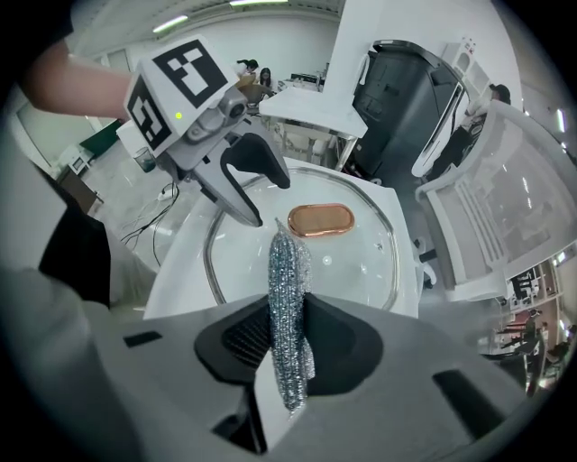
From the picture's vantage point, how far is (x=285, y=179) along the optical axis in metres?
0.191

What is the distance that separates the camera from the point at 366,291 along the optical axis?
7.02 inches

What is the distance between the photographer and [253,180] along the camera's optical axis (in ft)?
0.783

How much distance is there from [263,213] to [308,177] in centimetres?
12.2

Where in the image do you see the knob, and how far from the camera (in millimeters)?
(321, 221), 141 millimeters

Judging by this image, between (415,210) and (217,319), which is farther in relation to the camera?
(415,210)

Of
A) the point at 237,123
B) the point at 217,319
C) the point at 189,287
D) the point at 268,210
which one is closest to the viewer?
the point at 217,319

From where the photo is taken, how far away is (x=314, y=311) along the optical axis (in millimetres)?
83

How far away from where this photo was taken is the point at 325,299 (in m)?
0.092

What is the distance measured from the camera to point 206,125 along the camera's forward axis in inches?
3.53

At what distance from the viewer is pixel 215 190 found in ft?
0.381

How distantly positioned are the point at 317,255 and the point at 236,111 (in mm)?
207

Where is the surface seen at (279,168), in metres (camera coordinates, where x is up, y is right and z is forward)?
(0.080, -0.015, 0.180)

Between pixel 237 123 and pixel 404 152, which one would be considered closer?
pixel 237 123

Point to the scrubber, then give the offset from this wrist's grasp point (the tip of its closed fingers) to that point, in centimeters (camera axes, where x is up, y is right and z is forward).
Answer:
[286, 308], offset (-0.4, 0.4, -2.2)

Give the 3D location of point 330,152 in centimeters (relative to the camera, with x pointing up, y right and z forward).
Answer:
(71.8, 39.0, 121.5)

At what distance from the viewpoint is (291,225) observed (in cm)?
13.7

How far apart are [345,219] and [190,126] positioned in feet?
0.567

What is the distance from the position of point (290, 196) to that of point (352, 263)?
0.157 metres
